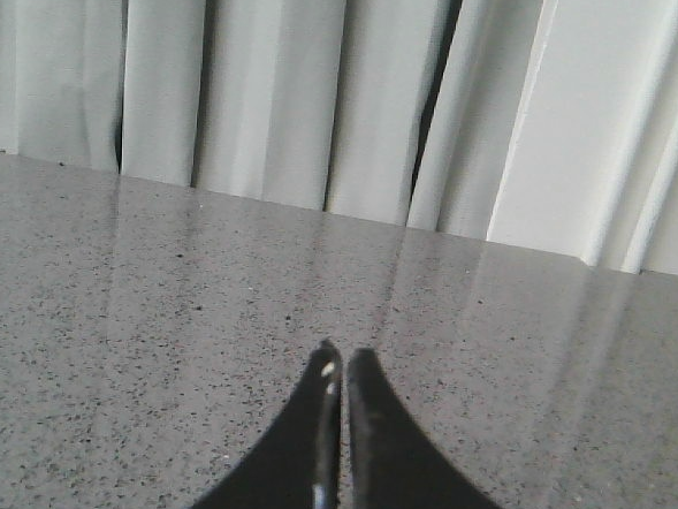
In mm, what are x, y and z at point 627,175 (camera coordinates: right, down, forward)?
(313, -86, 610)

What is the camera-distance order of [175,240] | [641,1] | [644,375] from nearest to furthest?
[644,375]
[175,240]
[641,1]

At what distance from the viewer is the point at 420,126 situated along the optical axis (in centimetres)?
63.1

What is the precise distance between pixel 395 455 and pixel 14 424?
23.6 centimetres

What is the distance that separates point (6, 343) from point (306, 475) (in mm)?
293

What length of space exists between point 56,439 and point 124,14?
19.76 inches

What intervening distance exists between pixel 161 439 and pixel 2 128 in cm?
55.3

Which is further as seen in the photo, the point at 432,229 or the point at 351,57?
the point at 432,229

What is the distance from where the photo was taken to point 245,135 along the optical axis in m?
0.642

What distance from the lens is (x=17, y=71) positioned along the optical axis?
61.2 centimetres

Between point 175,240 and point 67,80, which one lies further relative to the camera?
point 67,80

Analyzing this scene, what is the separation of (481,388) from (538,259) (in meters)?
0.321

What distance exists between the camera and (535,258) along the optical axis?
2.081ft

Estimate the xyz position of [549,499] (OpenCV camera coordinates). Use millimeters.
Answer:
(99, 114, 269)

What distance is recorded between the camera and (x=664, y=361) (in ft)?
1.440

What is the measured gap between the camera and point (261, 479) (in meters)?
0.071

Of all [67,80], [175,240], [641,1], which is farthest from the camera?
[67,80]

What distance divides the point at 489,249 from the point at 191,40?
15.93 inches

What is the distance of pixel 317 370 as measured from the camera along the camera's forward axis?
0.102 m

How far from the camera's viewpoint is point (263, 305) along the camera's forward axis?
15.81 inches

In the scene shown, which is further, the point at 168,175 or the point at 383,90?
the point at 168,175

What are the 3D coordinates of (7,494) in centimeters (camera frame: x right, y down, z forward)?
(-12.5, 9.0, 21.8)

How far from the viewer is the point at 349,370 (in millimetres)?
110
